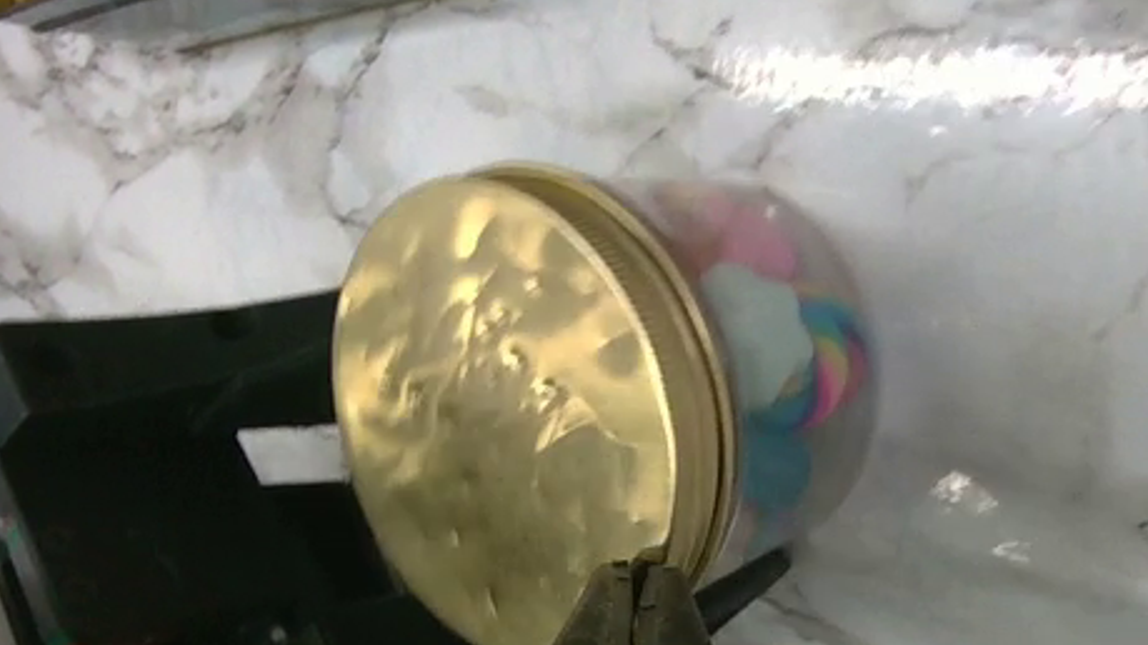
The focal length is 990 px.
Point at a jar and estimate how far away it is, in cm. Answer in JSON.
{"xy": [591, 371], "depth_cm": 14.5}
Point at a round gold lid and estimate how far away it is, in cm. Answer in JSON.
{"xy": [523, 401], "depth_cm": 15.5}
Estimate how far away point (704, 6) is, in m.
0.199
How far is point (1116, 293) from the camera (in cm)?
16.2
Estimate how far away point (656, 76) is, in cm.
20.9
